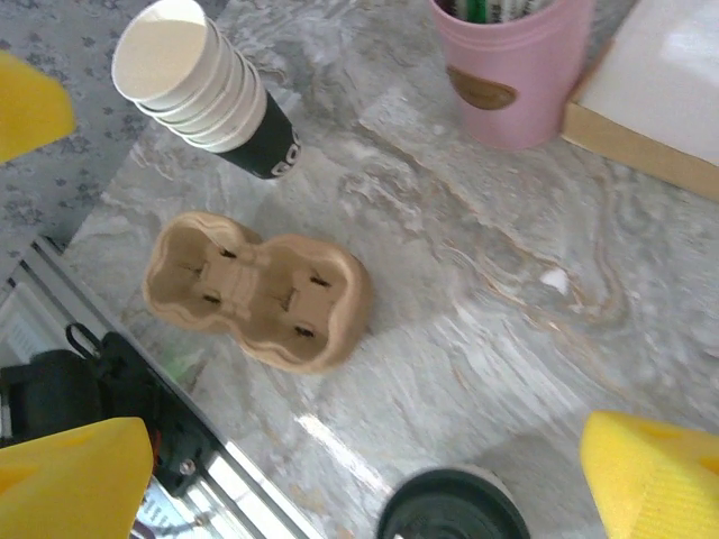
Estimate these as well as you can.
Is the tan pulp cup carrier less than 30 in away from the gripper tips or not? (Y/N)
Y

